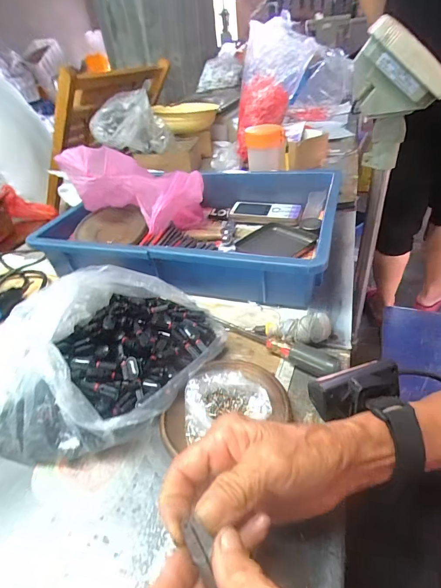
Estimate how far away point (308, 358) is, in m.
0.349
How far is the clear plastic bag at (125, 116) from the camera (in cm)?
81.1
